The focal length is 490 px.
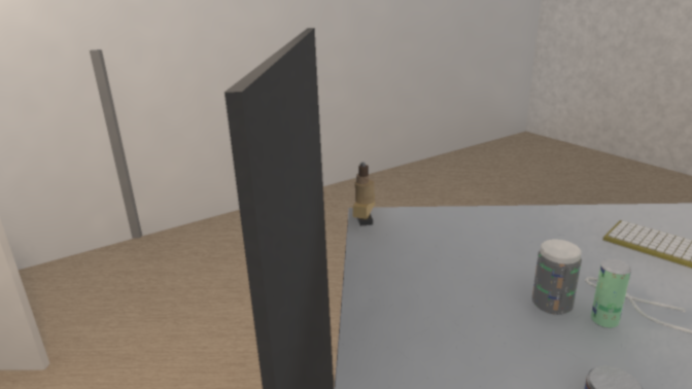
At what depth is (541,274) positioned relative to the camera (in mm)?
991

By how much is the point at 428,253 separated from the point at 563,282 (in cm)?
36.1

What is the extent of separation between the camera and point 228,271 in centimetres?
256.6

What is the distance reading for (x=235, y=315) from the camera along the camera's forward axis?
2.224 metres

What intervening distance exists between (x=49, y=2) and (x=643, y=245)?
2.656 metres

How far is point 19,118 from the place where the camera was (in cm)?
243.1

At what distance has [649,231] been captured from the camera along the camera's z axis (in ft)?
4.202

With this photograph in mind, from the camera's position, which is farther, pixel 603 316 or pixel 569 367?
pixel 603 316

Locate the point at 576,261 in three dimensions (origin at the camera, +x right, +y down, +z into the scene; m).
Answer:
(0.460, 0.135, 0.955)

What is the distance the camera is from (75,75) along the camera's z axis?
2.499 m

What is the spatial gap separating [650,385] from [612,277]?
0.193 m

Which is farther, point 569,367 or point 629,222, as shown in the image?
point 629,222

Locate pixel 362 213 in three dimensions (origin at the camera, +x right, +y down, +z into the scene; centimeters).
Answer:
(5.1, 5.5, 139.5)

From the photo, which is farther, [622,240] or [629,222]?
[629,222]

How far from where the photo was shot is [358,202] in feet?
4.618

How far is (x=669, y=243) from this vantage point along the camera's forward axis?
122.1cm

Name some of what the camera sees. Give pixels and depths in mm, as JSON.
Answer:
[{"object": "can", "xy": [610, 292], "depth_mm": 926}, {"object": "cylinder", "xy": [365, 192], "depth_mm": 1388}, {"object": "jar", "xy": [556, 276], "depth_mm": 965}]

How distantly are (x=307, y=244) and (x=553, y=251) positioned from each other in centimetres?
52.5
